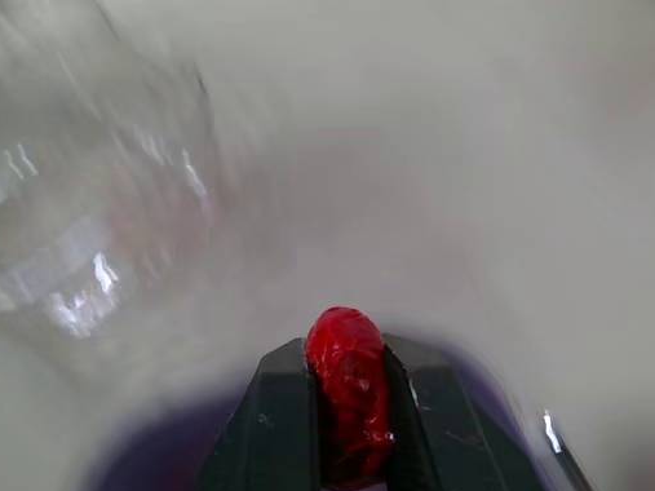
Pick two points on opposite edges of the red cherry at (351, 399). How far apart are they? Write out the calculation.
True span ~ 3.0 cm
Edge pixels: (339, 306), (363, 487)
Span in pixels = sqrt((363 - 339)**2 + (487 - 306)**2) = 183 px
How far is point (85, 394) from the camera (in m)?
0.25
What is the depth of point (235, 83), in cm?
32.4
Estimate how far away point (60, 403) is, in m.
0.25
